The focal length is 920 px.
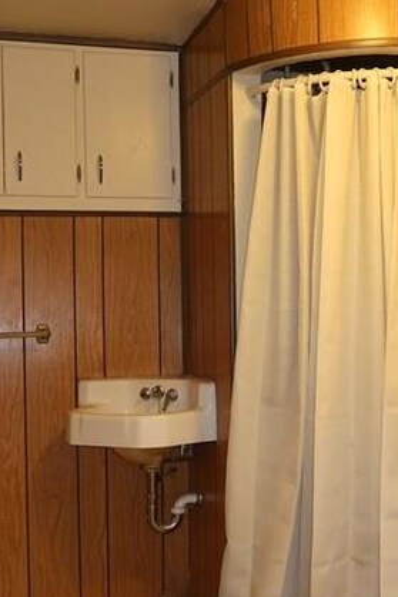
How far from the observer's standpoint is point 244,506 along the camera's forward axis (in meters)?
2.80

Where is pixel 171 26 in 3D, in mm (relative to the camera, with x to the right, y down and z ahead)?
(-93, -974, 3369)

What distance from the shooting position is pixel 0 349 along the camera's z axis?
349 cm

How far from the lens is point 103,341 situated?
141 inches

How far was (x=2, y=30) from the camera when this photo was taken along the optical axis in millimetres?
3451

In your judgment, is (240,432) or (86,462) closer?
(240,432)

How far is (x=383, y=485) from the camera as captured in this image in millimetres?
2522

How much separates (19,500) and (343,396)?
1473 mm

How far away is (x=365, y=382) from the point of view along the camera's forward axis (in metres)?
2.62

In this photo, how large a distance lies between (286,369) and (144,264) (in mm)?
1043

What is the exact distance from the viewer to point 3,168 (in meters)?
3.45

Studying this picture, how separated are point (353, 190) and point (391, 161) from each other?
0.14 m

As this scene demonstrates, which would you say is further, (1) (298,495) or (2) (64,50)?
(2) (64,50)

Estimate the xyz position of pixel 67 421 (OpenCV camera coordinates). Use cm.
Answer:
(-47, 45, 339)

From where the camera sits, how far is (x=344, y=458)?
2.60 meters

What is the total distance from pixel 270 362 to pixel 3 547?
4.49 feet

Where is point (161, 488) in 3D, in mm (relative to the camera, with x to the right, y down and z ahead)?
(-138, 718, 3492)

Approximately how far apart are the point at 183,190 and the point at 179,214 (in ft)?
0.32

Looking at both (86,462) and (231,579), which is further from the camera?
(86,462)

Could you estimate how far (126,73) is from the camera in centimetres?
357

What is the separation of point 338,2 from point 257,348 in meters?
1.03
